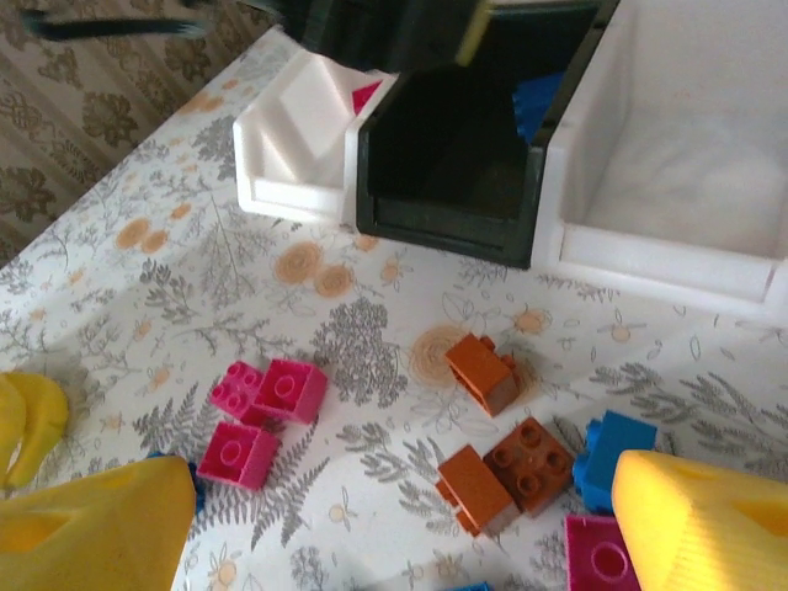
### If the pink bricks @ (265,413) were pushed directly away from the centre of the photo, which way would it move in the image, right or left?
left

### If you push the brown bricks @ (483,373) sideways from its left side, as seen from the camera, does it move toward the gripper or away from the gripper?
away from the gripper

### Suppose the brown bricks @ (483,373) leans over sideways onto the pink bricks @ (265,413). Which side of the brown bricks @ (483,373) should be propped, left or right, camera's view?
left

